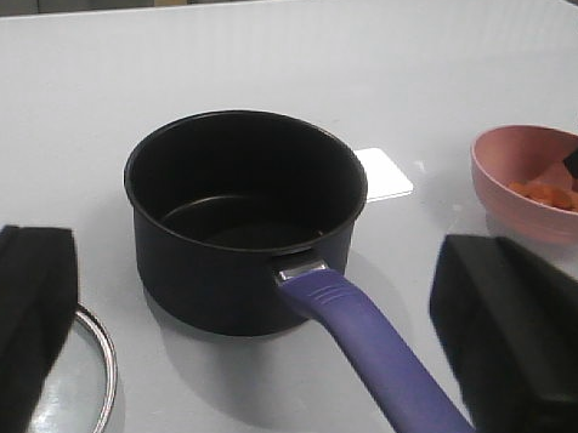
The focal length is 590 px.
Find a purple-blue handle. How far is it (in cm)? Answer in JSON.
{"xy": [415, 405], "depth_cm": 26.0}
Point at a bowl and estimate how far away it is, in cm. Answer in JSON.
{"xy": [510, 153], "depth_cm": 54.3}
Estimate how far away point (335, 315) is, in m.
0.302
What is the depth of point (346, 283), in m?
0.331
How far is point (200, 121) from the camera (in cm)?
47.8
